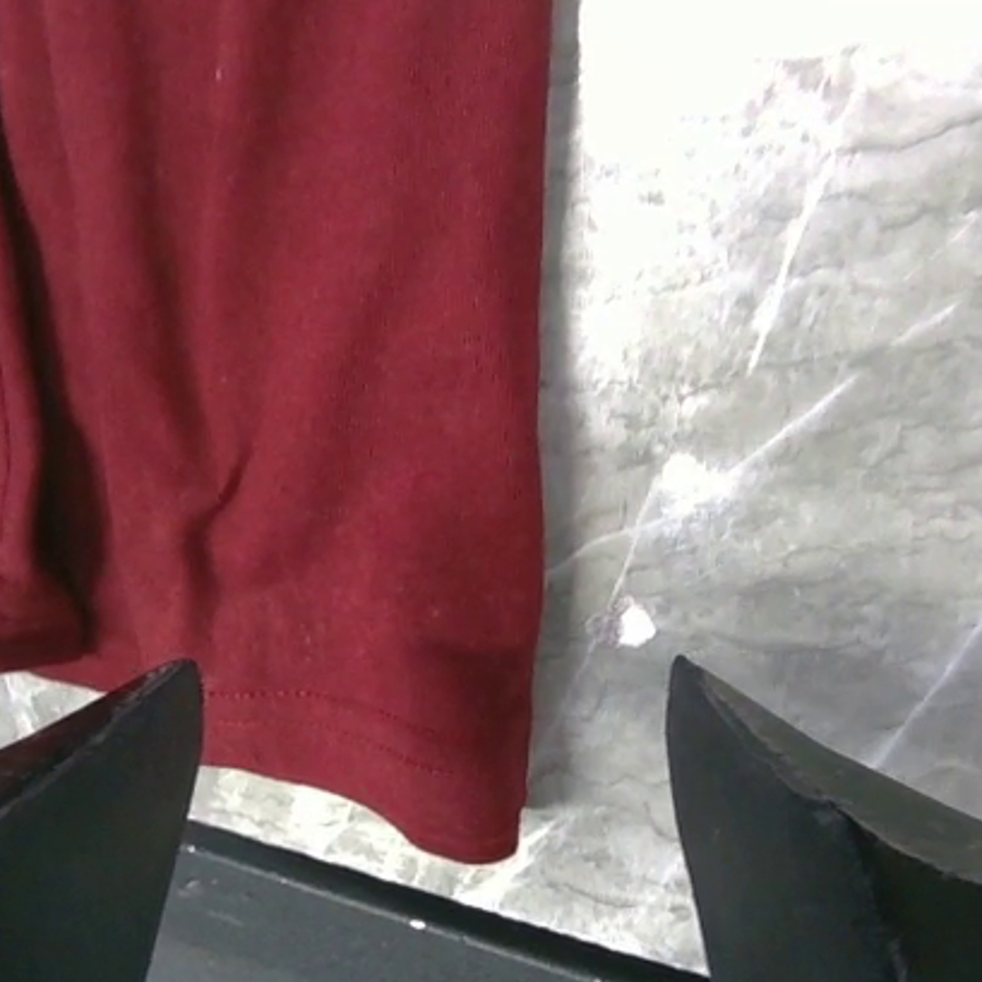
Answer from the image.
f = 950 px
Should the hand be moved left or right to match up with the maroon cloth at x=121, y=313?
left
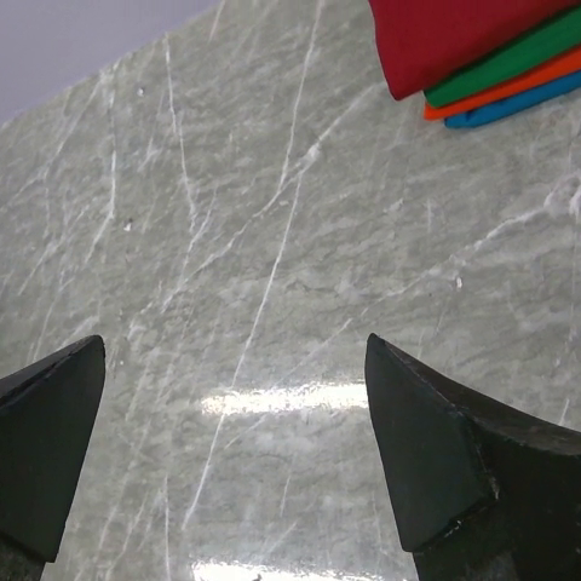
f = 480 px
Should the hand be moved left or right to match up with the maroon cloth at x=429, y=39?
right
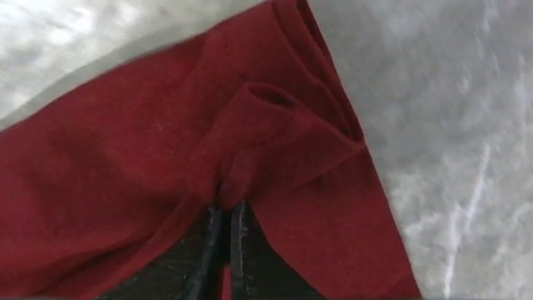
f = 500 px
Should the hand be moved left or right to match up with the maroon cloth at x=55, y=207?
left
